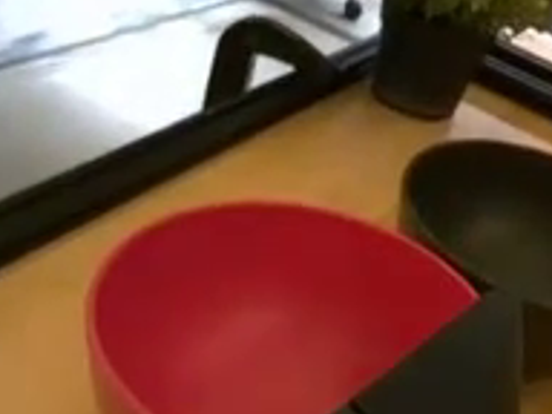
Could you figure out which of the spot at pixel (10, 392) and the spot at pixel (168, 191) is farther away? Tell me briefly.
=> Looks like the spot at pixel (168, 191).
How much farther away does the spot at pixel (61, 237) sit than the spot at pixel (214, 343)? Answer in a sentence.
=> The spot at pixel (61, 237) is farther by 9.4 cm.
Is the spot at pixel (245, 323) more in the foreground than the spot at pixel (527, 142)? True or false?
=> True.
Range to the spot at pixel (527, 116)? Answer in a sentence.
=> The camera is 74.4 cm from the spot at pixel (527, 116).
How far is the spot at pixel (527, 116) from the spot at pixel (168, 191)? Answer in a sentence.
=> I get 33.0 cm.
